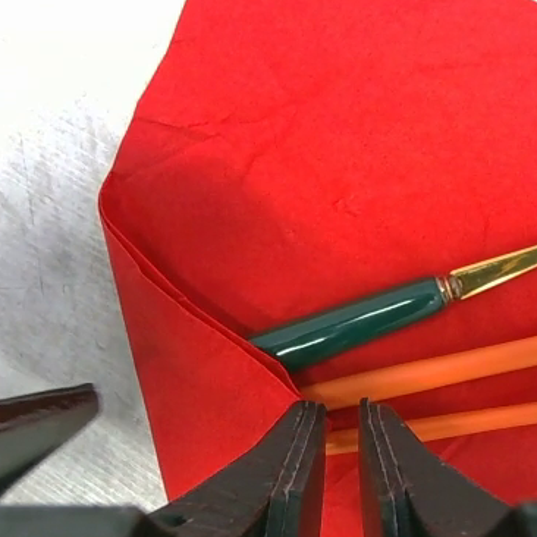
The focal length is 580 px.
> How far forward must the end effector still travel before its fingertips draw even with the red napkin at pixel (336,141) in cm?
5.6 centimeters
> How much space is there between your fingertips and the teal handle at pixel (304,342) in cm?
1.9 centimeters
